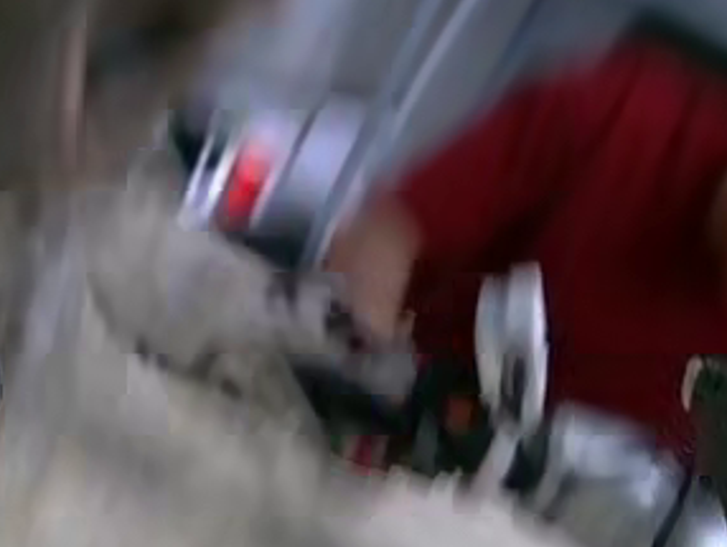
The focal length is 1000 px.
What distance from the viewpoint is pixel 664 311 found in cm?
90.1

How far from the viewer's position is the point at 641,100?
2.972 ft

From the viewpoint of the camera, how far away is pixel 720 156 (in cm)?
89.1

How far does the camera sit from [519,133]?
3.051ft

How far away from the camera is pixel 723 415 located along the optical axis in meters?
0.104

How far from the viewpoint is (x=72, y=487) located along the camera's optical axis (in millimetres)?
442

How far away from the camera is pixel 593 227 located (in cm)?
90.8

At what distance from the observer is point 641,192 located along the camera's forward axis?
2.944 ft

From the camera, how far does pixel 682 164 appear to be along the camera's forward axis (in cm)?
89.4

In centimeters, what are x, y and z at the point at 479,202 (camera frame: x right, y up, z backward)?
(10.3, 6.4, -93.4)
